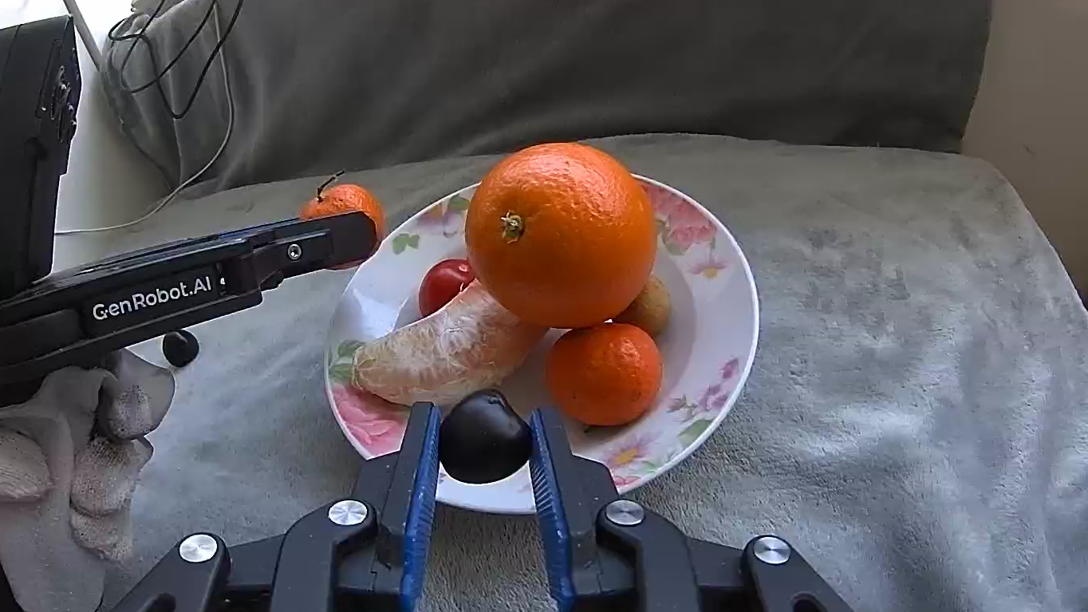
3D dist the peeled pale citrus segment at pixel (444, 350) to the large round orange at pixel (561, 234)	7.1 centimetres
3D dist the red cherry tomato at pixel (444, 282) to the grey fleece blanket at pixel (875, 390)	19.3 centimetres
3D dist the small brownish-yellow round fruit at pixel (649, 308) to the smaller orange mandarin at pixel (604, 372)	4.1 centimetres
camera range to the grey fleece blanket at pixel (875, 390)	14.7 centimetres
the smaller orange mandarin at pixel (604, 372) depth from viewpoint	15.7 centimetres
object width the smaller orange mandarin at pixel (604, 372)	4.1 centimetres
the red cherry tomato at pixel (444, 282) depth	21.6 centimetres
